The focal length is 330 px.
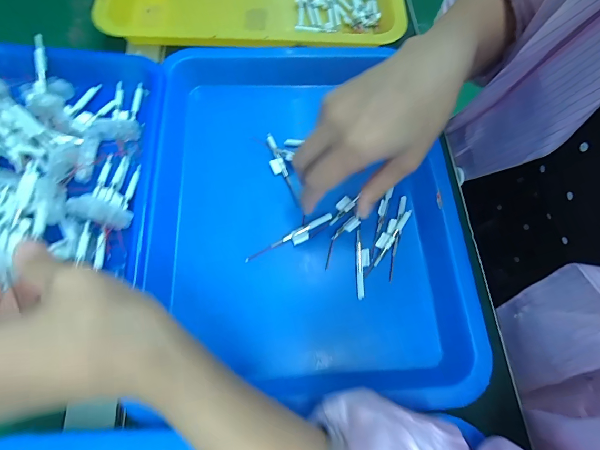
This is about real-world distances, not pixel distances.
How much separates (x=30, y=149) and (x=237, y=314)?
216mm

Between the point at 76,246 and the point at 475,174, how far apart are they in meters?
0.346

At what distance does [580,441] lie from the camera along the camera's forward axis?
17.3 cm

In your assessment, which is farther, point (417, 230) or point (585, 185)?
point (417, 230)

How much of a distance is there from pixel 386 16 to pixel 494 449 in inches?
16.71

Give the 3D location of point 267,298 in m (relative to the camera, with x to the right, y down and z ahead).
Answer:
(-0.031, 0.070, 0.308)

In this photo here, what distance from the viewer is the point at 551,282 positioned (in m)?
0.229

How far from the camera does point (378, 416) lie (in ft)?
0.487

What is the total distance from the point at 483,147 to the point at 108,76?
357mm

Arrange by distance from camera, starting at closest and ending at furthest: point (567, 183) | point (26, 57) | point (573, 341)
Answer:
point (573, 341)
point (567, 183)
point (26, 57)

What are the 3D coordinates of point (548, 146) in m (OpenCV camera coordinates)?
(0.173, -0.054, 0.227)

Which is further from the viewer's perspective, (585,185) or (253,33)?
(253,33)

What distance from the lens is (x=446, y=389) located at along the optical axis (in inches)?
8.92

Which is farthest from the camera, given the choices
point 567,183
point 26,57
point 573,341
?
point 26,57

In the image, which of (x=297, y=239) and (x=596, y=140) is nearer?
(x=596, y=140)

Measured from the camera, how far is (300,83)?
1.155ft

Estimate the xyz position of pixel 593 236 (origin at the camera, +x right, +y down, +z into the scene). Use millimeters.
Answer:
(184, 7, 204)

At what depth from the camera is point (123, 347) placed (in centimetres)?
13.9

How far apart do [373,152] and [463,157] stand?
16.4 centimetres

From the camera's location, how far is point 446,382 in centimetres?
22.9

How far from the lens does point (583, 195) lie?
21.1cm

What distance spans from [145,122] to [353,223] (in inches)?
8.74

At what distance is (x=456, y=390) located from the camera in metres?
0.227
